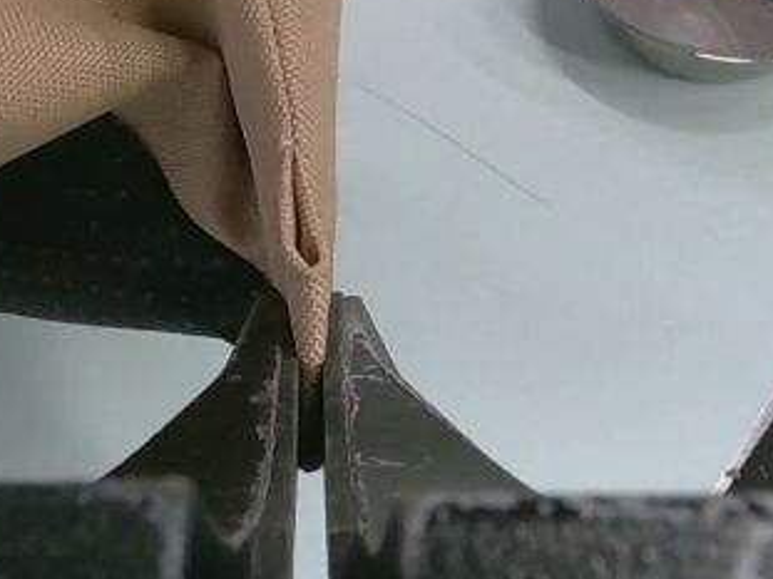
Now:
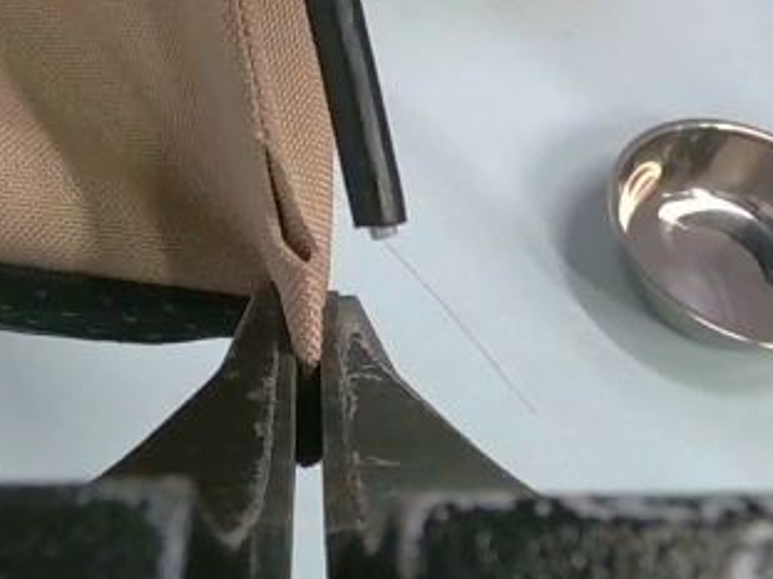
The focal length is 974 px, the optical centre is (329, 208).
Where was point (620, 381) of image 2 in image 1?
[632, 147]
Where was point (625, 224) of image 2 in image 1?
out of view
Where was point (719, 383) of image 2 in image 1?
[740, 119]
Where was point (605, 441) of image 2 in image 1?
[631, 213]
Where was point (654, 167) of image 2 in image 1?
out of view
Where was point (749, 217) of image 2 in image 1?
out of view
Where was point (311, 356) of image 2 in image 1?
on the gripper
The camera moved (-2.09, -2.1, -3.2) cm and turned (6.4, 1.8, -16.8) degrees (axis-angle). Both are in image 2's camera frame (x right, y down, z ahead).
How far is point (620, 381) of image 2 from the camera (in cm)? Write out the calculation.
Match in image 1: (632, 147)
Lens distortion: small
Corrected for the turn = (632, 147) rotated by (-6.4, -1.8, 16.8) degrees = (589, 340)
Disparity in y = 340 - 381 = -41 px
Pixels from centre = 340 - 208 = 132 px
Depth = (focal length · move down - pixels from centre · move ahead) / disparity = (974 · (-2.1) - 132 · (-3.2)) / (-41) = (-2045.4 - (-422.4)) / (-41) = -1623 / (-41) = 39.6 cm
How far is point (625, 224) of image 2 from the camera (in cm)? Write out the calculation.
Match in image 1: out of view, so can't triangulate
Depth by eye ≈ 41.5 cm
